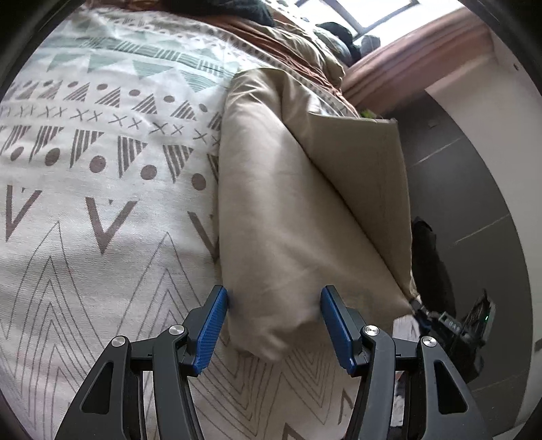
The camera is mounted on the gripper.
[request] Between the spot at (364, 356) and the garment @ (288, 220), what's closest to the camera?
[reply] The spot at (364, 356)
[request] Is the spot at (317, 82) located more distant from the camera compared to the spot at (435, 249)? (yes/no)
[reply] Yes
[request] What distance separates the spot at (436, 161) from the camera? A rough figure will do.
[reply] About 120 cm
